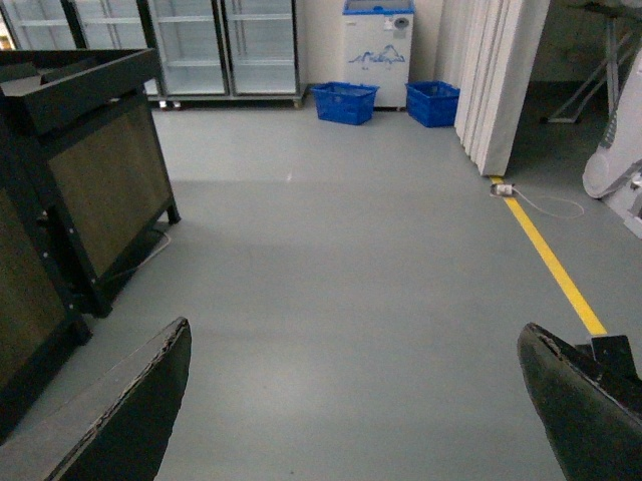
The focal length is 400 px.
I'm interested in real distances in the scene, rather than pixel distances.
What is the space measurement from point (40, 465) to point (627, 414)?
0.310 feet

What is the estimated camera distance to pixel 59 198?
1023 millimetres

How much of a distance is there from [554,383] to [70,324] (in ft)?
4.145

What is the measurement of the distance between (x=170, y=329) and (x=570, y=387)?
8.7 centimetres

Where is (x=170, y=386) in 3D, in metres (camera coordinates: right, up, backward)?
(-0.033, -0.031, -0.087)

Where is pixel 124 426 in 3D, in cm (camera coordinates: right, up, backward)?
(-3.6, -3.3, -7.2)

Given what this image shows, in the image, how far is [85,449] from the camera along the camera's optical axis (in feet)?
0.205

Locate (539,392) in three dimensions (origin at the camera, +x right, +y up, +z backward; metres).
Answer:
(0.050, -0.034, -0.091)

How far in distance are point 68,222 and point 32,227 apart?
10.5 cm

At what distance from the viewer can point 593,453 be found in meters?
0.076

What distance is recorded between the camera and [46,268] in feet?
3.276

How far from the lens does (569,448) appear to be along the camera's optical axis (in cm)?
8.2

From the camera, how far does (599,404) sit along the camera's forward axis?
7.4cm

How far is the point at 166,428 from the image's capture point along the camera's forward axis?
87 mm

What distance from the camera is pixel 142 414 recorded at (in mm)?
77

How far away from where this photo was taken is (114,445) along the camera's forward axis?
6.9 centimetres
